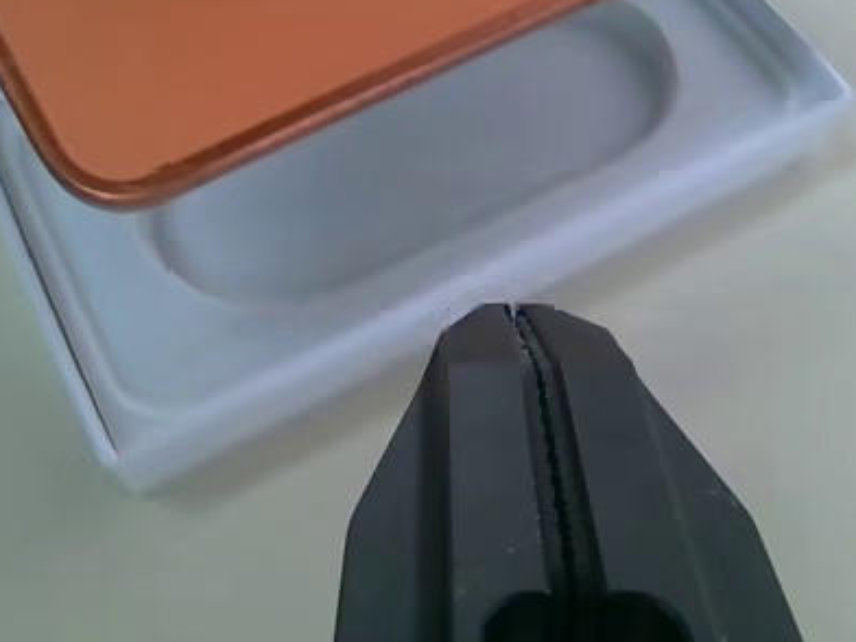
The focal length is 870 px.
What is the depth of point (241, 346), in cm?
18.1
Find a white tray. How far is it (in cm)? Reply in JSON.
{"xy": [215, 313], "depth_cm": 18.4}
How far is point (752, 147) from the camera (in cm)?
21.4
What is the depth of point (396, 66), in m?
0.143
